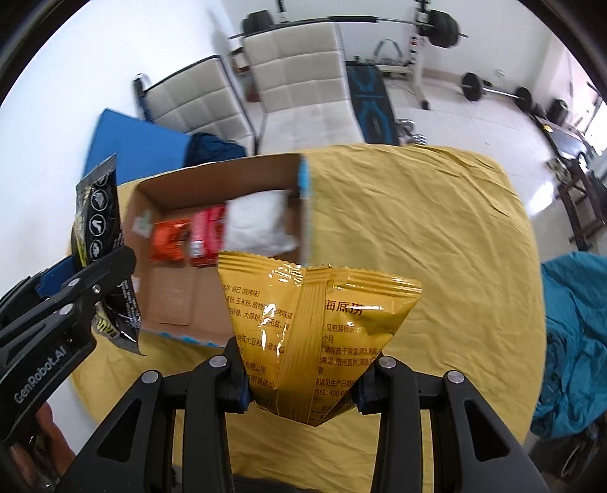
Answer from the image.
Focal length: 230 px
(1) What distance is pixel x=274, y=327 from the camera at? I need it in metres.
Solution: 0.078 m or so.
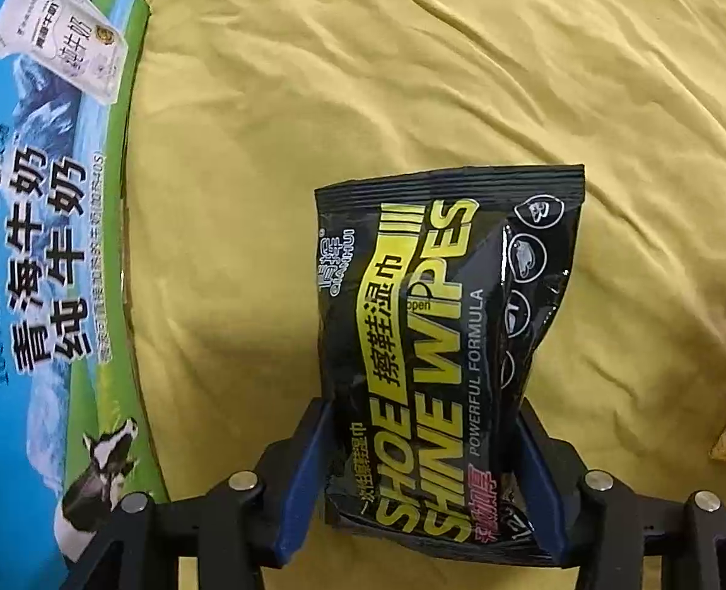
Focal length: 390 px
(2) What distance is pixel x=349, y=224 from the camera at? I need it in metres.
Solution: 0.102 m or so.
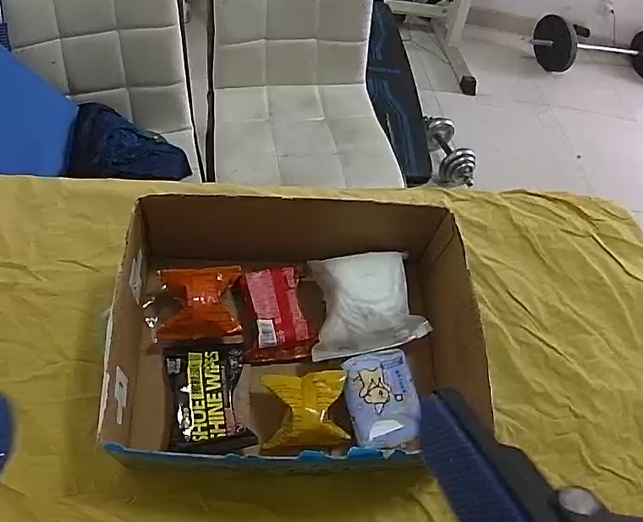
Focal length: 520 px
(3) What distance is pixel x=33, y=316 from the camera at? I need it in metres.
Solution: 0.501 m or so.
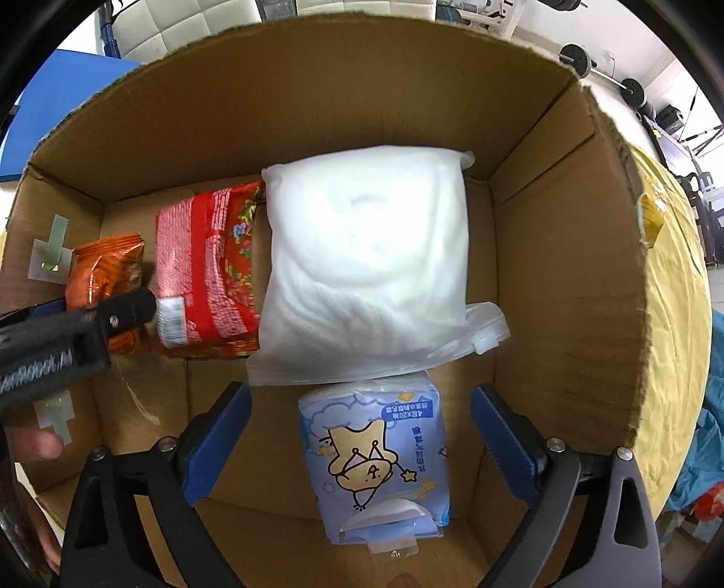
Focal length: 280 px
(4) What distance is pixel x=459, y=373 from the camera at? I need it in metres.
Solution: 0.161 m or so.
